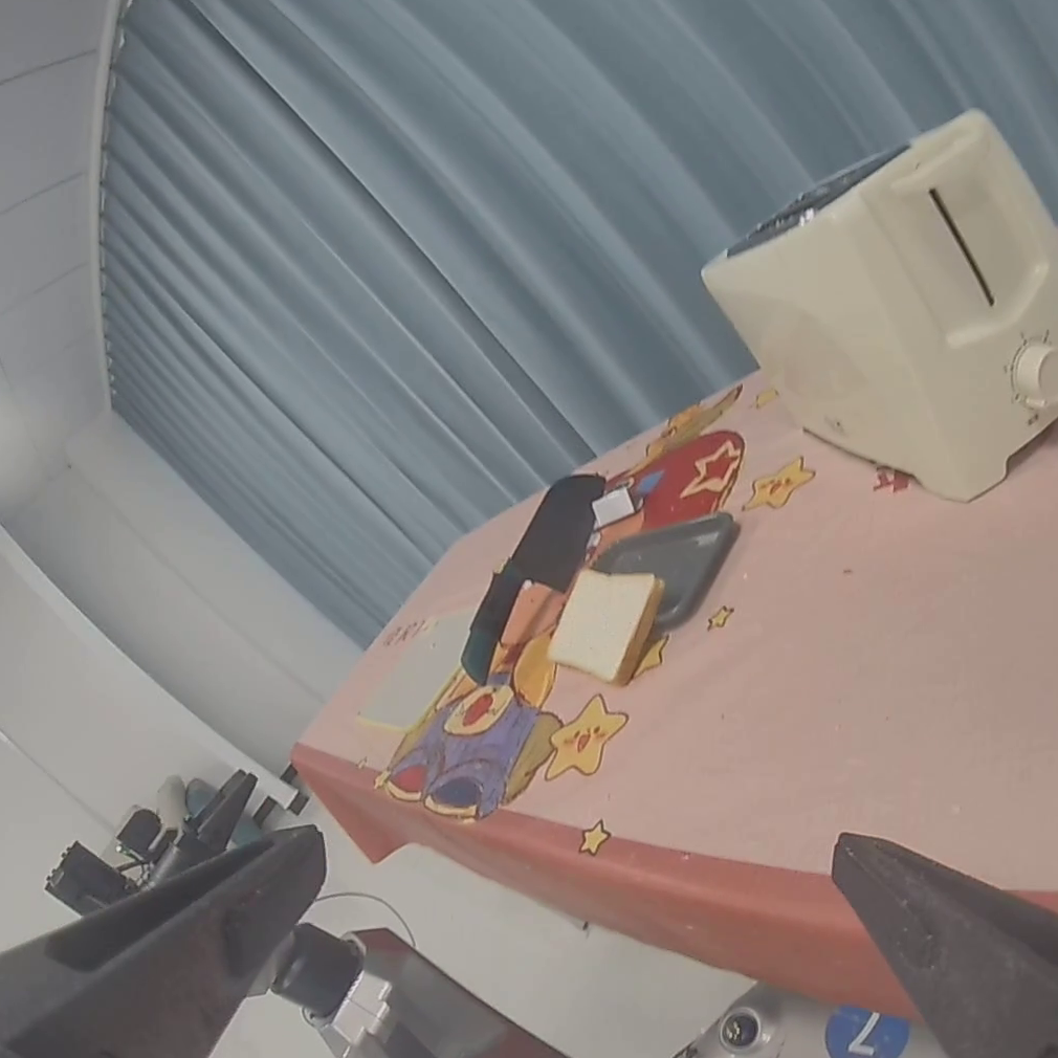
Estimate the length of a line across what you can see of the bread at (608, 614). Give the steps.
True size: about 7.6 cm
Opposite edges: (586, 674), (623, 574)
Size in the image = sqrt((623 - 586)^2 + (674 - 574)^2) = 107 px
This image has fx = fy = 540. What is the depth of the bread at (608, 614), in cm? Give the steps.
Distance = focal length * true size / size in the image = 540 * 7.6 / 107 = 38.4 cm
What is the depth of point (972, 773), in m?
0.16
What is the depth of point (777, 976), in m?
0.21
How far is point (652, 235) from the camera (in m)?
1.01
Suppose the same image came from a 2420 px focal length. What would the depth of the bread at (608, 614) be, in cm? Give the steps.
Distance = focal length * true size / size in the image = 2420 * 7.6 / 107 = 171.9 cm
